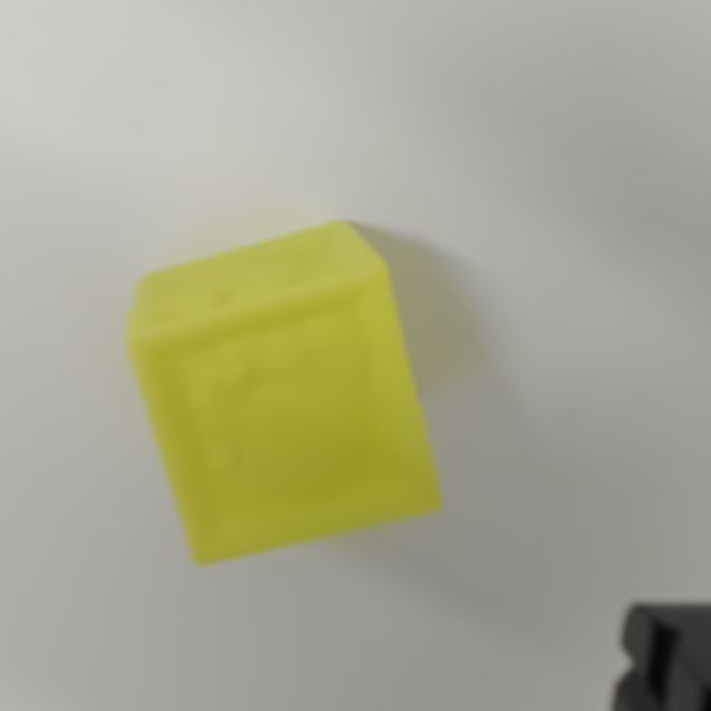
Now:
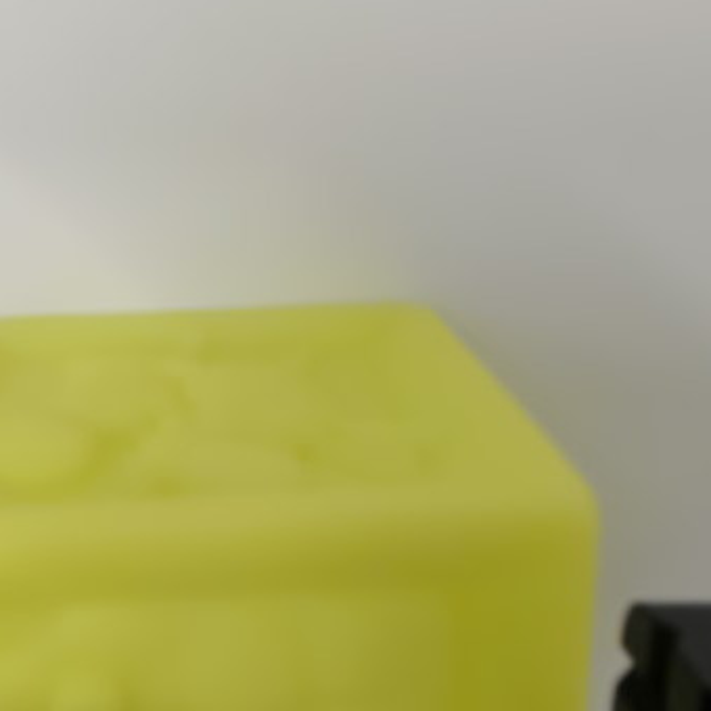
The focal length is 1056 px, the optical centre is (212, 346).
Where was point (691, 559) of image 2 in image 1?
[507, 307]
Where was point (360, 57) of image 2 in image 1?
[299, 116]
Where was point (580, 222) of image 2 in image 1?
[414, 164]
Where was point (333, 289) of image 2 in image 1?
[312, 220]
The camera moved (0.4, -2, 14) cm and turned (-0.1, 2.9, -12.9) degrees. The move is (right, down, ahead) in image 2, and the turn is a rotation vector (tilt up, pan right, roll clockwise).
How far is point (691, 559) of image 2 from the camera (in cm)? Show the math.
In image 1: (507, 307)
Lens distortion: small
Without the rotation = (507, 307) rotated by (0.1, -2.9, 12.9) degrees = (452, 366)
Shift in x = 452 - 691 = -239 px
Pixels from centre = 452 - 212 = 240 px
Depth = (focal length · move right - pixels from centre · move ahead) / shift = (1056 · 0.4 - 240 · 14) / (-239) = (422.4 - 3360) / (-239) = -2937.6 / (-239) = 12.3 cm
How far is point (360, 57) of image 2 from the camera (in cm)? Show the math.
In image 1: (299, 116)
Lens distortion: small
Without the rotation = (299, 116) rotated by (0.1, -2.9, 12.9) degrees = (295, 134)
Shift in y = 134 - 57 = 77 px
Pixels from centre = 134 - 346 = -212 px
Depth = (focal length · move down - pixels from centre · move ahead) / shift = (1056 · (-2) - (-212) · 14) / 77 = (-2112 - (-2968)) / 77 = 856 / 77 = 11.1 cm
